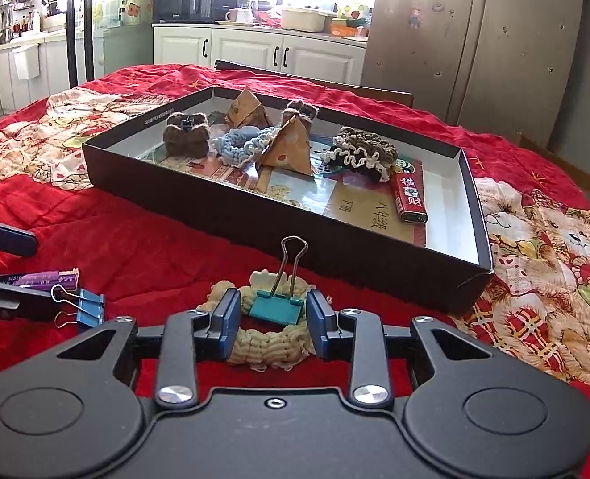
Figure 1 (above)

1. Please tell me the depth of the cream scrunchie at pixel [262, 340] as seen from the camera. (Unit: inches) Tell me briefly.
Depth: 6 in.
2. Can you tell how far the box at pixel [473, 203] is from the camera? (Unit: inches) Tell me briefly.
Close to 10 in.
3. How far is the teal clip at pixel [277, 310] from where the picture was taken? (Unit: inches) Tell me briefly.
Approximately 7 in.
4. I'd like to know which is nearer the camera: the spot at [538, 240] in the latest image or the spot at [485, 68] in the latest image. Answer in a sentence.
That's the spot at [538, 240] in the latest image.
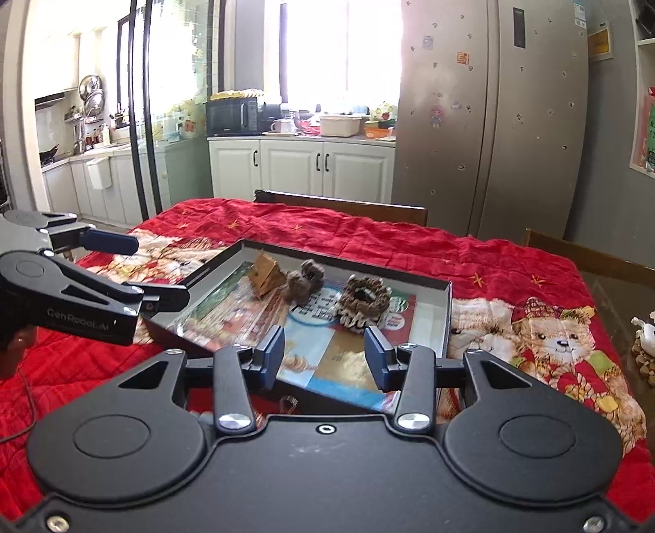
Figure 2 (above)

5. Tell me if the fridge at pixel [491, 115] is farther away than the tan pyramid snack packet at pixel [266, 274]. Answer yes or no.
yes
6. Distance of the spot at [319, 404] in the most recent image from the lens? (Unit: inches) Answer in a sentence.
The depth is 9 in.
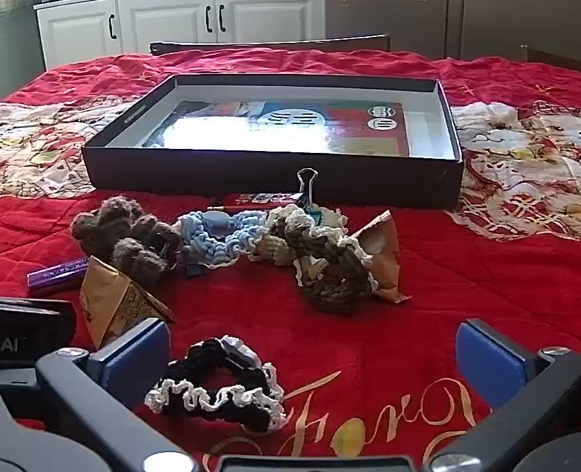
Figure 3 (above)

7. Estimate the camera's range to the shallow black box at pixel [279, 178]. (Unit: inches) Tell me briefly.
About 15 in from the camera.
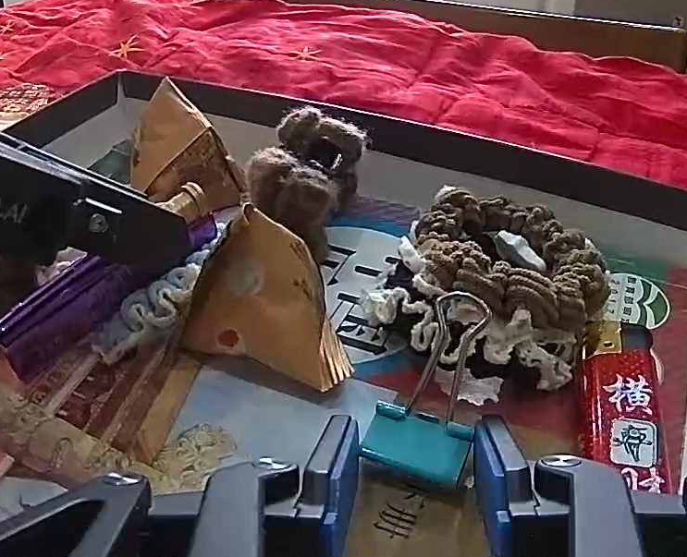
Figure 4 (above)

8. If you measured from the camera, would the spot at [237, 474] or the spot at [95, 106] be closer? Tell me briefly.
Closer: the spot at [237, 474]
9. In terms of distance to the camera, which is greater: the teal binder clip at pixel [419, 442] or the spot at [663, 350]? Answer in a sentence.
The spot at [663, 350] is more distant.
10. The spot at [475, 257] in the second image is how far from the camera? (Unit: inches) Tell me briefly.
Depth: 20 in.
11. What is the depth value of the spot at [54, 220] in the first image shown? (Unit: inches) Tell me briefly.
Around 8 in.
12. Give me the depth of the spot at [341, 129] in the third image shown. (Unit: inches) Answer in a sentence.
The spot at [341, 129] in the third image shown sits about 19 in away.
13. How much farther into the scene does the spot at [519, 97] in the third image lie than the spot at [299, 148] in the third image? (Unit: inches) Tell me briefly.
Around 4 in, I think.
